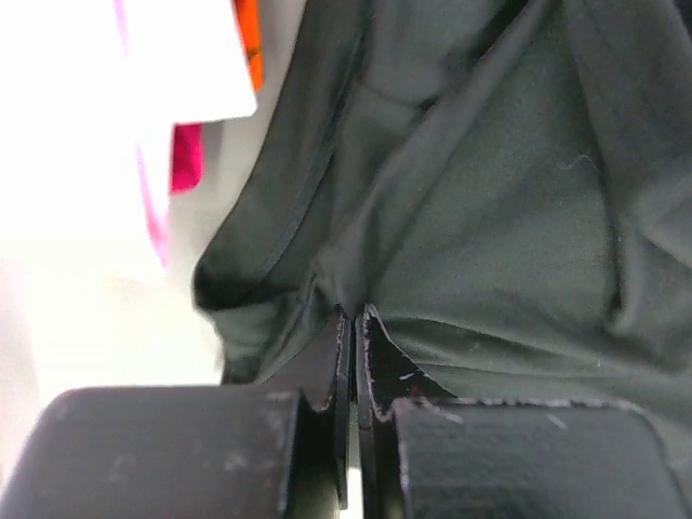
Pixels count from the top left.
Of point (x=135, y=495) and point (x=426, y=249), the one in front from the camera's view is point (x=135, y=495).
The camera is separated from point (x=269, y=218) by 14.5cm.
Point (x=453, y=271) sits deeper in the scene than point (x=477, y=41), by 2.8cm.
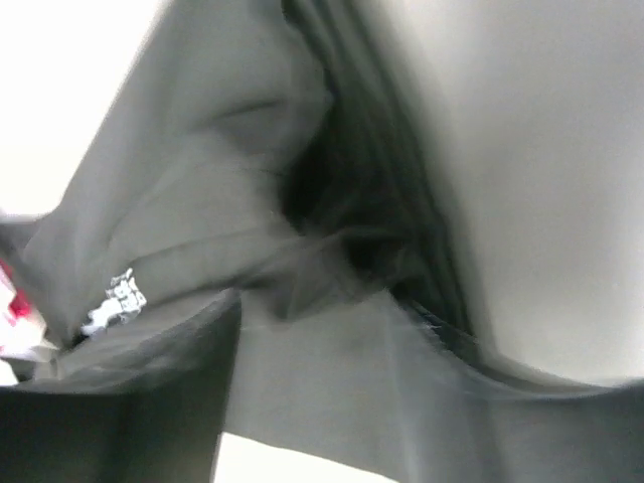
Of point (x=561, y=40) and point (x=393, y=216), the one in front from the camera's view is point (x=561, y=40).
The camera is separated from point (x=391, y=289) by 14.2cm.
Point (x=371, y=410) sits deeper in the scene than point (x=543, y=22), by 8.8cm.
